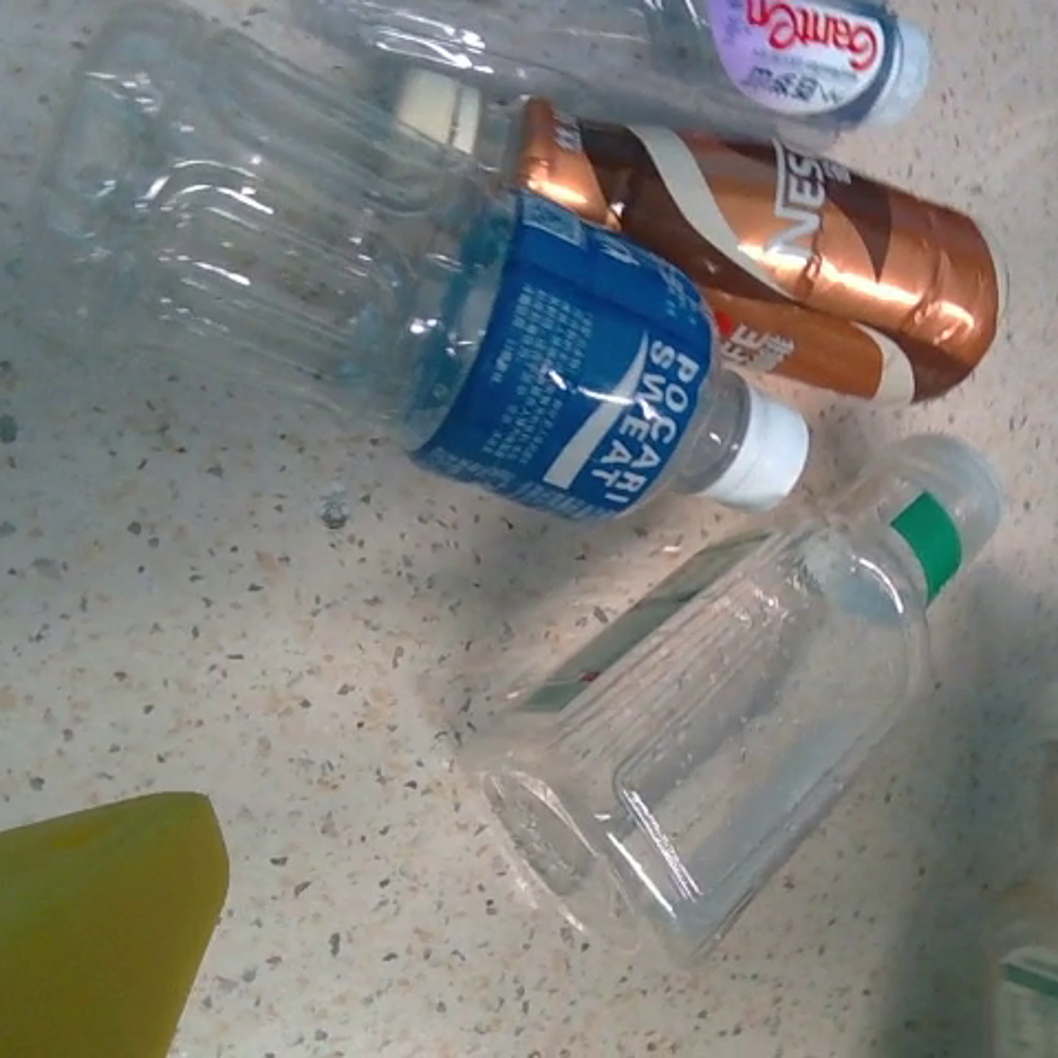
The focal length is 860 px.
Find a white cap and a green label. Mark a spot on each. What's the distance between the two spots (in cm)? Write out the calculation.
White cap: pixel (759, 479), depth ~ 20.7 cm
Green label: pixel (715, 560), depth ~ 20.7 cm
Offset across the image ~ 2.2 cm
Depth offset = 20.7 - 20.7 = 0.0 cm
Straight-line distance = sqrt(offset across the image**2 + depth offset**2) = sqrt(2.2**2 + 0.0**2) = 2.2 cm
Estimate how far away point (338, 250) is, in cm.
14.7
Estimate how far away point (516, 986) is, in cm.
20.0
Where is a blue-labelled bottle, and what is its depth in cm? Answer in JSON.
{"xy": [245, 219], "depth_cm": 13.9}
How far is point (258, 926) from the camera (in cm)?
17.5
